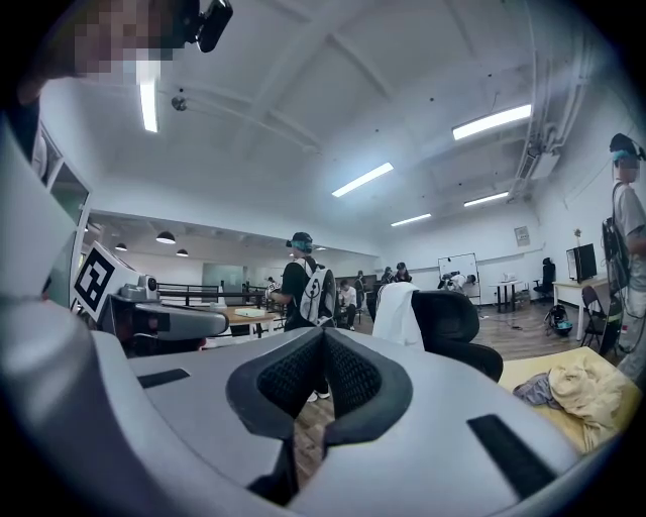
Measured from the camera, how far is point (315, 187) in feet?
13.34

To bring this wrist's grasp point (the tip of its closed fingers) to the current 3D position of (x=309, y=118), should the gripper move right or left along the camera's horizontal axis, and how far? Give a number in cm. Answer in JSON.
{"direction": "left", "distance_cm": 24.6}

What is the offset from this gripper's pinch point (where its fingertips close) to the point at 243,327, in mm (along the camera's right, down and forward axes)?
(-2559, 2293, 4184)

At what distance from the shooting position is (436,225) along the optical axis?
4671 mm

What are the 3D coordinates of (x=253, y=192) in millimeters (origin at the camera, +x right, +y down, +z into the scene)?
(-1806, -1605, 3578)

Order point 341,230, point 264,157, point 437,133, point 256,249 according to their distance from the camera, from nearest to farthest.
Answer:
point 437,133, point 264,157, point 341,230, point 256,249

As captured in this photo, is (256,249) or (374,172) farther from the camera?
(256,249)

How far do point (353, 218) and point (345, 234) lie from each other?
82.4 cm

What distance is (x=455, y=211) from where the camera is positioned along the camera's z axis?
4.10m

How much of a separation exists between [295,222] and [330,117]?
9.087 ft

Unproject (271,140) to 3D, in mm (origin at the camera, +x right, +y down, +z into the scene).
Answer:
(-1051, -2263, 2536)

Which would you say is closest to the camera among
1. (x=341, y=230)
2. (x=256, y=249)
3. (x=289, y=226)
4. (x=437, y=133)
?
(x=437, y=133)

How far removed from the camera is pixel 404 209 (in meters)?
4.85

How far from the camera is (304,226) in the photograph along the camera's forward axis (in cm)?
445.6

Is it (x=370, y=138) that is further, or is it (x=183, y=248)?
(x=183, y=248)

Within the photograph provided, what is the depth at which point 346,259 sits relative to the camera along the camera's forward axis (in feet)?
21.84

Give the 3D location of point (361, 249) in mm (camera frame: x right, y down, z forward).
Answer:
(1489, -181, 5874)

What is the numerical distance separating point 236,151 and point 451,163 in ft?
15.96

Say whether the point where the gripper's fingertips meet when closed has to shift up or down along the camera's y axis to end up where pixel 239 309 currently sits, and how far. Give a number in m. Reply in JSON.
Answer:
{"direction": "down", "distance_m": 0.715}

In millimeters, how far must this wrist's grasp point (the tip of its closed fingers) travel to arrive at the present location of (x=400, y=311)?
395

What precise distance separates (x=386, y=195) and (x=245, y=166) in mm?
3913

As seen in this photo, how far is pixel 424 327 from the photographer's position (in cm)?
41.3

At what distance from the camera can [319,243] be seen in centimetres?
474.1

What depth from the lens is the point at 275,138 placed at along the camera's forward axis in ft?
8.20

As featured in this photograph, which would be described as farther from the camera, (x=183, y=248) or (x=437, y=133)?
(x=183, y=248)

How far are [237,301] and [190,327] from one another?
7.93 meters

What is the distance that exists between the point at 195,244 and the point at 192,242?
0.585 ft
